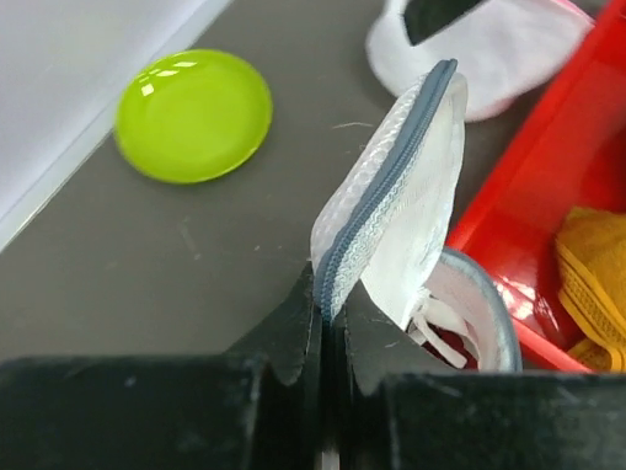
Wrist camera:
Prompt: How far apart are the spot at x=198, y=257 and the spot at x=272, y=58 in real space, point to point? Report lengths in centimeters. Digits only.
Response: 23.0

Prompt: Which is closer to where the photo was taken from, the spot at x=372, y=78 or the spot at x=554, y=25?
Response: spot at x=554, y=25

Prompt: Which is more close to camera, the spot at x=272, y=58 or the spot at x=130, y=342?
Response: spot at x=130, y=342

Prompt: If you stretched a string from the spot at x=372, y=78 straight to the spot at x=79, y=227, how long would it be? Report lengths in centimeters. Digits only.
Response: 32.6

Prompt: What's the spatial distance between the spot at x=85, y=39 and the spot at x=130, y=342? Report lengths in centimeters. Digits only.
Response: 27.6

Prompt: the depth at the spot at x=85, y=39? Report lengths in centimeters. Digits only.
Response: 43.6

